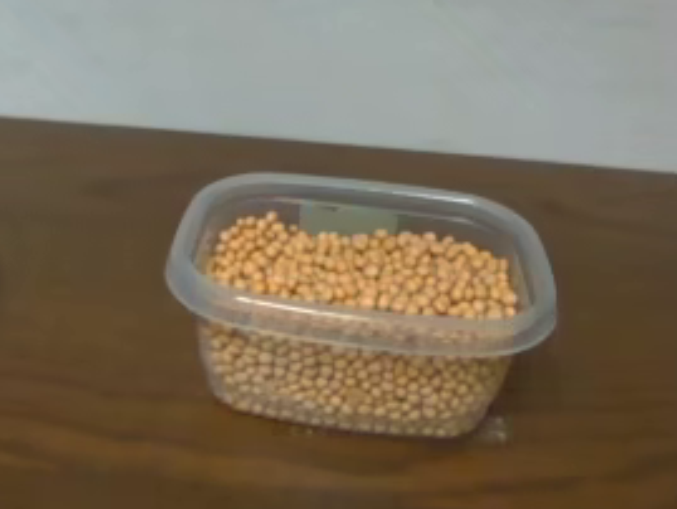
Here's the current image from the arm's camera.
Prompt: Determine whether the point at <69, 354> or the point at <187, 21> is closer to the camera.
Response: point at <69, 354>

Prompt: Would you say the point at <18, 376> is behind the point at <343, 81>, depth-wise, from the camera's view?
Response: no

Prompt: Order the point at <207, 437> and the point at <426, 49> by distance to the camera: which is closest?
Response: point at <207, 437>

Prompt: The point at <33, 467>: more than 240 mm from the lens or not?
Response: yes

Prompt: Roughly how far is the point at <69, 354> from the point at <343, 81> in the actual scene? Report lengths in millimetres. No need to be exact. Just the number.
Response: 307

